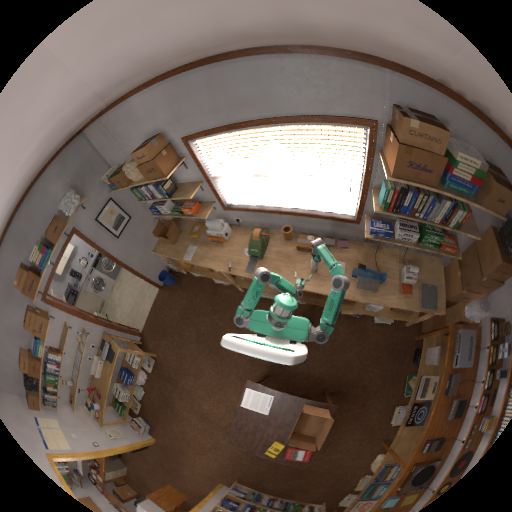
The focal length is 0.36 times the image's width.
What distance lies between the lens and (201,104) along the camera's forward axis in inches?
37.34

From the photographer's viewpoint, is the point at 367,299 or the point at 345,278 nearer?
the point at 345,278

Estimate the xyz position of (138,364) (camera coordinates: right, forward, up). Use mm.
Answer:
(-1988, 2258, -1836)

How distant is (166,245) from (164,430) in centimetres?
325.0

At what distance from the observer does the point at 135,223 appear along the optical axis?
8.382 feet

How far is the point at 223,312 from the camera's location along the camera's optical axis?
2.70 metres

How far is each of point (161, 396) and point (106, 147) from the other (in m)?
3.90

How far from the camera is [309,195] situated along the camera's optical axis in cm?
151.3

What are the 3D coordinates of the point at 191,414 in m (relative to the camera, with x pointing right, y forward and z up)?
(-1.000, 1.951, -2.457)

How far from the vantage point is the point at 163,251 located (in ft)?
8.12

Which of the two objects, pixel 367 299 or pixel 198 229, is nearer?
pixel 367 299

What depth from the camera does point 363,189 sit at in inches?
46.01

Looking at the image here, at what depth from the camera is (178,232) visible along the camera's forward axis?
249.1 cm

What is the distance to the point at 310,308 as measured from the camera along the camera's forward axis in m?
2.38

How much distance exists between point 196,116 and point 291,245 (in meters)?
1.53

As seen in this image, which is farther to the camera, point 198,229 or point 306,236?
point 198,229

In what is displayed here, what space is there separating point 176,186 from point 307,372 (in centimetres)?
275.2

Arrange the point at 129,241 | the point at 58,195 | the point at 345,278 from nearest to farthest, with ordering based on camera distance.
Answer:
the point at 345,278 < the point at 58,195 < the point at 129,241

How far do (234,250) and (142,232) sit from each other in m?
1.85

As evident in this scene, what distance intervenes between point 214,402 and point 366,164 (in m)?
3.24

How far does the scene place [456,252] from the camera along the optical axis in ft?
2.99

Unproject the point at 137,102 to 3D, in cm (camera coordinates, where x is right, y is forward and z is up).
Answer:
(-102.6, 93.8, 132.9)

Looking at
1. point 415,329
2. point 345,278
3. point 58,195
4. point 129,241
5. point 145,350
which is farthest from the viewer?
point 145,350
